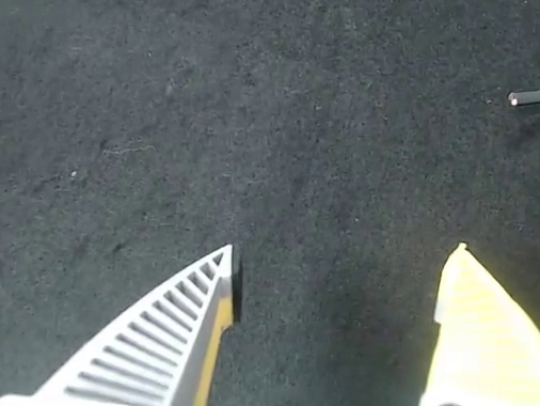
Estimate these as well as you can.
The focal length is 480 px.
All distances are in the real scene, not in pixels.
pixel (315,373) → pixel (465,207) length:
8 centimetres
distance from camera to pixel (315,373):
16 centimetres
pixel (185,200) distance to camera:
18 centimetres
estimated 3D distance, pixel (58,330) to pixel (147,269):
4 centimetres
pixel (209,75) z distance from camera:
19 centimetres
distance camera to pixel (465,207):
17 centimetres
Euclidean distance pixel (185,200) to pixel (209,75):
5 centimetres
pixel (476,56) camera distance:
19 centimetres
